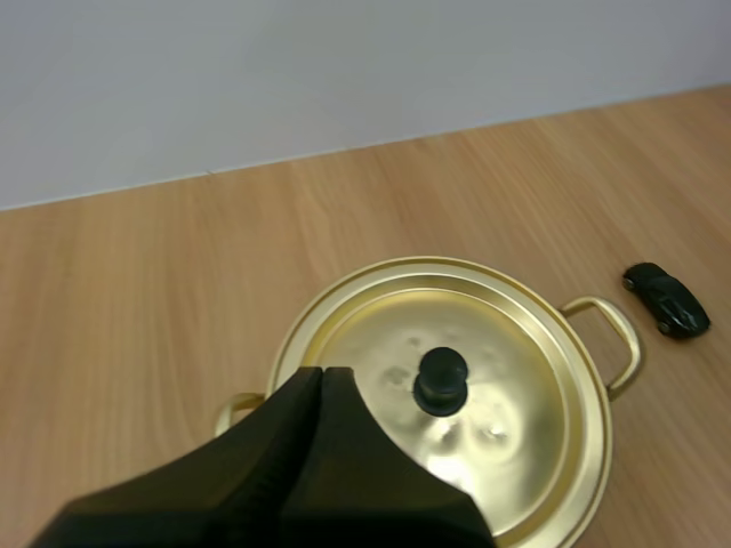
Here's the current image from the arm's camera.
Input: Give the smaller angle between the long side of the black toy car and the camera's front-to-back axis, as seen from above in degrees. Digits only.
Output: 21
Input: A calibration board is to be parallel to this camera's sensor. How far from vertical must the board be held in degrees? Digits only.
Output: 54
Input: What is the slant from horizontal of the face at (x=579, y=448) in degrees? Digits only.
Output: 29
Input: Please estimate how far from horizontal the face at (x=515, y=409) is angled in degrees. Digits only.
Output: 8
